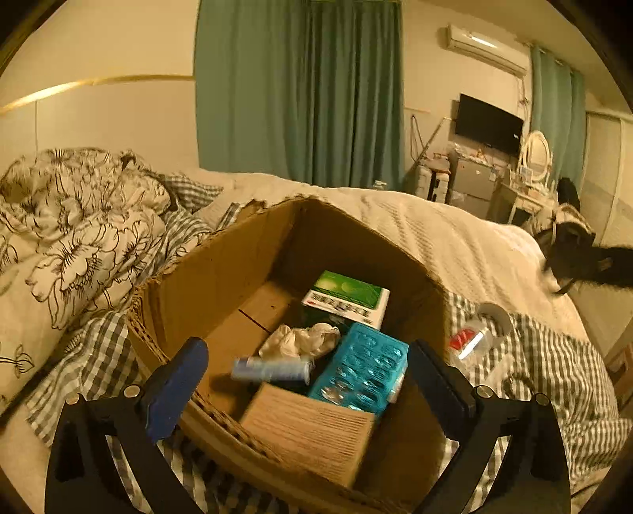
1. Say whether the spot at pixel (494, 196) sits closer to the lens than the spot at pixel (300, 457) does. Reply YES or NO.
NO
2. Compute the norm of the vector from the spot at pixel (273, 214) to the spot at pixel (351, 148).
I'd say 7.5 feet.
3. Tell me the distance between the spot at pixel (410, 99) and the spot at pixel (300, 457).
Around 8.2 feet, point to point.
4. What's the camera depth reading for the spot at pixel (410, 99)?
Maybe 5.5 feet.
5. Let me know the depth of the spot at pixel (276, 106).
The spot at pixel (276, 106) sits about 4.8 feet away.
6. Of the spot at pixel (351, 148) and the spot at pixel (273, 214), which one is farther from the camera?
I think the spot at pixel (351, 148).
